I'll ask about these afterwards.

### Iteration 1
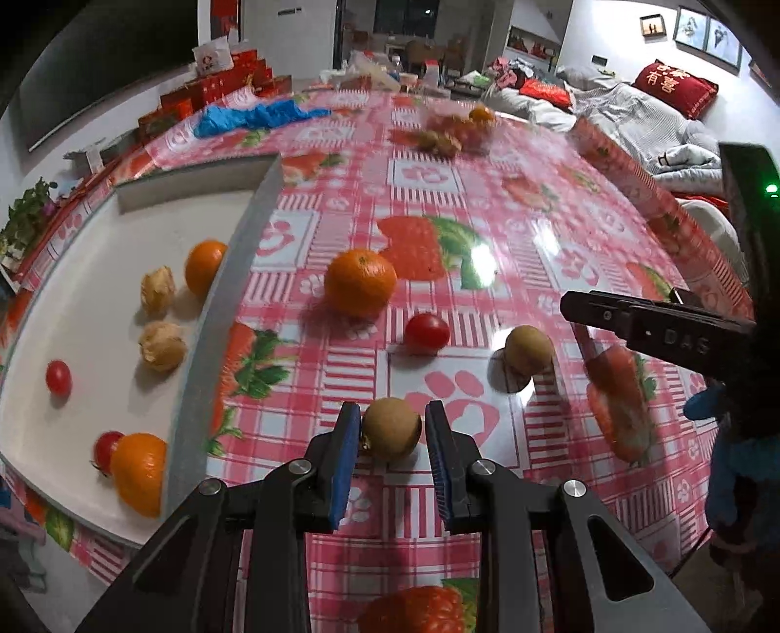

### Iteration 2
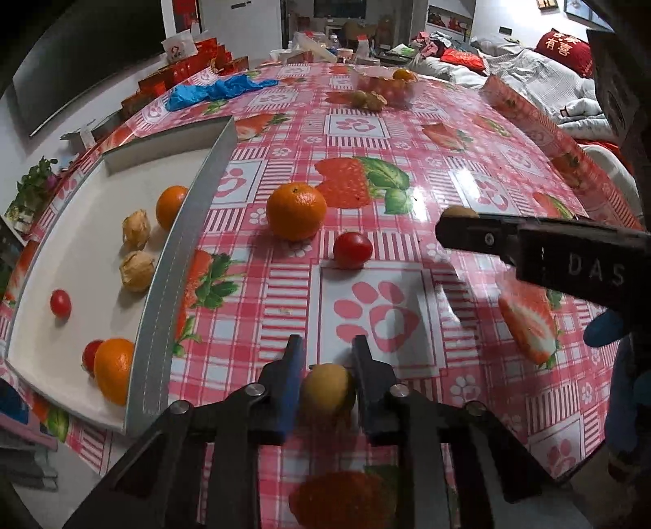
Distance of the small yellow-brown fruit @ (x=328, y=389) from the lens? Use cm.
9.5 centimetres from the camera.
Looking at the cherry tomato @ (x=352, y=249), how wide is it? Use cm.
Best guess: 2.4 centimetres.
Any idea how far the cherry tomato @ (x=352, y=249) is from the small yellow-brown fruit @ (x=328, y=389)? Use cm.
My estimate is 8.0 centimetres.
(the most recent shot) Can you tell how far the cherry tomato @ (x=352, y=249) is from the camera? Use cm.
Approximately 14.4 centimetres.
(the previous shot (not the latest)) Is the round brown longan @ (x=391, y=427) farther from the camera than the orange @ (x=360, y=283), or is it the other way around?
I think the orange.
